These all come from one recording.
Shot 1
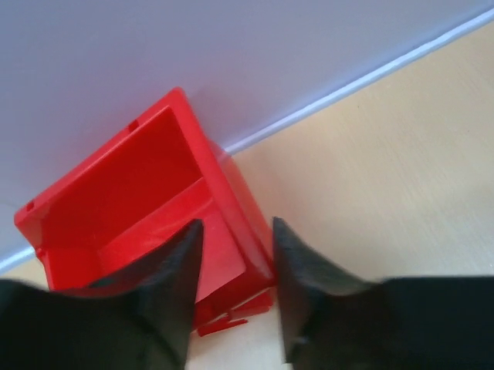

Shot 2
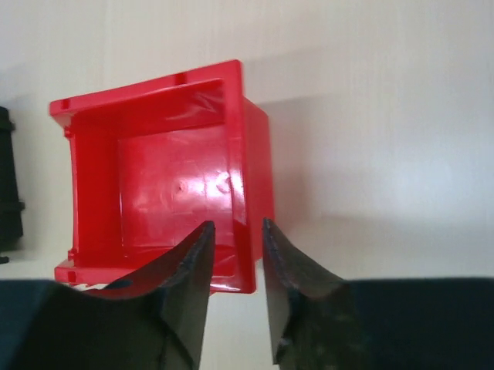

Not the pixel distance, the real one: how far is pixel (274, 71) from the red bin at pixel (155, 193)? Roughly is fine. 14cm
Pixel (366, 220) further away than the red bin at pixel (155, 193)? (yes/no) no
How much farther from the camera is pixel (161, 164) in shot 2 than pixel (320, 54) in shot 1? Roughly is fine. 7cm
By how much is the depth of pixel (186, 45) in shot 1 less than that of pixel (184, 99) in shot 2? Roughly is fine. 3cm
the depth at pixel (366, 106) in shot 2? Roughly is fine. 21cm
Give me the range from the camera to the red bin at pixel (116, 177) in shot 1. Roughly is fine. 21cm
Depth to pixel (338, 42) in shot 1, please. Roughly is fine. 19cm
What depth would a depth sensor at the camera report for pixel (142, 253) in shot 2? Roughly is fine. 24cm
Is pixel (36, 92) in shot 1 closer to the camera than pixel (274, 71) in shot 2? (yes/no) yes
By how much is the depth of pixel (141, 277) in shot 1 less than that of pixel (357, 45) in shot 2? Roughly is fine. 13cm
